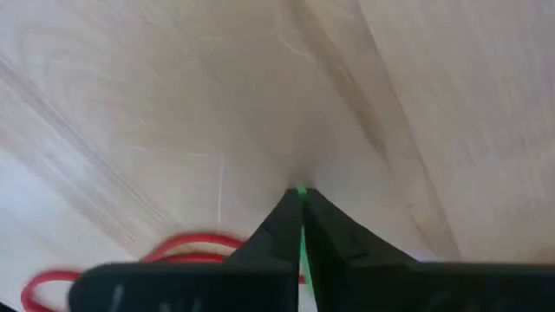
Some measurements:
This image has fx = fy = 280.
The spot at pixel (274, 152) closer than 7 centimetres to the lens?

No.

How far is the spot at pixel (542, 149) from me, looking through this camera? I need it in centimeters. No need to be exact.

10 centimetres.

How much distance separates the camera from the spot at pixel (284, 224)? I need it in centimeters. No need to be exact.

7 centimetres.

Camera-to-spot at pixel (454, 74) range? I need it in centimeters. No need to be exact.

9 centimetres.

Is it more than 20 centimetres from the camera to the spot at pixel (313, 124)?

No.

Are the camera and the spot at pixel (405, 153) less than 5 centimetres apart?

No.

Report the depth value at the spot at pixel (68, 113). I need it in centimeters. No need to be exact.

8 centimetres.

